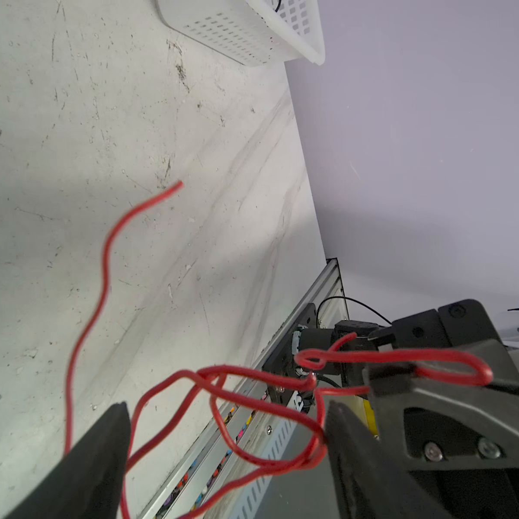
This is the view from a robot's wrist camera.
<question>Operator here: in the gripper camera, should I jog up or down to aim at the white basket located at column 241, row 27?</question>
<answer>up</answer>
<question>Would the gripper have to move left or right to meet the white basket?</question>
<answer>right</answer>
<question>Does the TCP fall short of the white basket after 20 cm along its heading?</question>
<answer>yes</answer>
